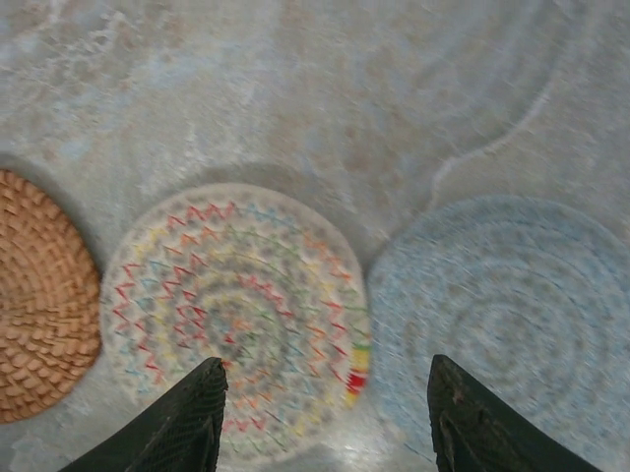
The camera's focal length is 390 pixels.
<question>To grab the blue coaster near (502, 315), do I steer left or right?</question>
<answer>I'm going with right.</answer>
<question>To get my fingers lined up with the multicolour coaster near (236, 320), which way and how far do I move sideways?</question>
<answer>1.3 inches to the left.</answer>
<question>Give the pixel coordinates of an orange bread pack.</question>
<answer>I can't find the orange bread pack in this picture.</answer>
